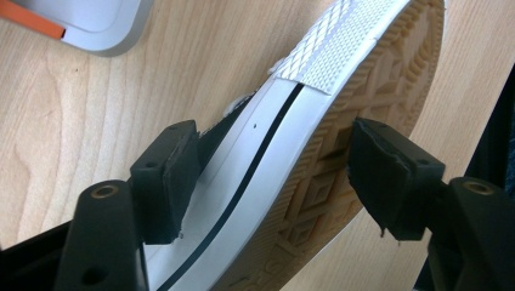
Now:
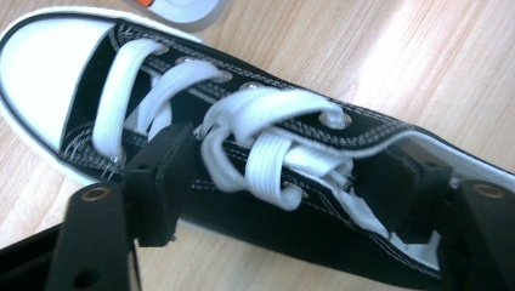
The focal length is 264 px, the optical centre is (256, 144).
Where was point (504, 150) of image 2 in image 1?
[439, 123]
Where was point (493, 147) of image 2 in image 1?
[429, 122]
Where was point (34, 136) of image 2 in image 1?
out of view
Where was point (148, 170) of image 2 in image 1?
on the gripper
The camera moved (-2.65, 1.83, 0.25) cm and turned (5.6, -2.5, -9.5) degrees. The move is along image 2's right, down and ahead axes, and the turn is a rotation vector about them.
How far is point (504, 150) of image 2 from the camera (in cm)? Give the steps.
In image 1: (439, 123)
Lens distortion: small
Without the rotation = (439, 123) rotated by (-5.6, 2.5, 9.5) degrees = (456, 181)
Disparity in x = 456 - 504 = -48 px
Pixels from centre = 456 - 256 = 200 px
Depth = (focal length * move right - pixels from centre * move ahead) / disparity = (264 * (-2.65) - 200 * 0.25) / (-48) = (-699.6 - 50) / (-48) = -749.6 / (-48) = 15.6 cm
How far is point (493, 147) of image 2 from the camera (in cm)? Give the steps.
In image 1: (429, 122)
Lens distortion: small
Without the rotation = (429, 122) rotated by (-5.6, 2.5, 9.5) degrees = (445, 178)
Disparity in x = 445 - 493 = -48 px
Pixels from centre = 445 - 256 = 189 px
Depth = (focal length * move right - pixels from centre * move ahead) / disparity = (264 * (-2.65) - 189 * 0.25) / (-48) = (-699.6 - 47.25) / (-48) = -746.85 / (-48) = 15.6 cm
